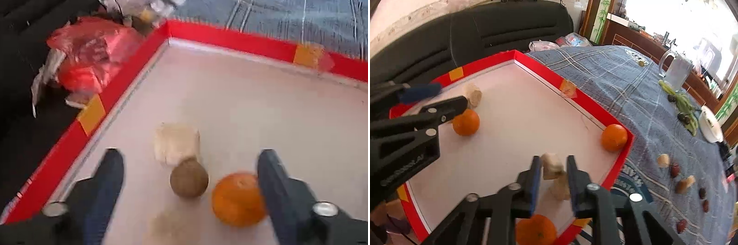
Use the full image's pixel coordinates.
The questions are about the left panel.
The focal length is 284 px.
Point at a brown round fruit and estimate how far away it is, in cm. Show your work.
Position in the image: (189, 179)
Endpoints: (173, 192), (204, 167)
Size in pixels = √((204 - 173)² + (192 - 167)²) = 40 px
Real size ≈ 2.2 cm
Distance = focal length · real size / size in pixels = 284 · 2.2 / 40 = 15.6 cm
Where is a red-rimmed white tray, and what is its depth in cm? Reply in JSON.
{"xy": [239, 39], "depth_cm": 25.1}
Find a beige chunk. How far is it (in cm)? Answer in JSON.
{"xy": [178, 145], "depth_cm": 16.2}
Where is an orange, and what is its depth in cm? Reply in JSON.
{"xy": [238, 199], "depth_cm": 12.9}
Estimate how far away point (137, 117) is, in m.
0.207
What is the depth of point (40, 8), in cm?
76.3
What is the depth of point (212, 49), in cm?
26.5
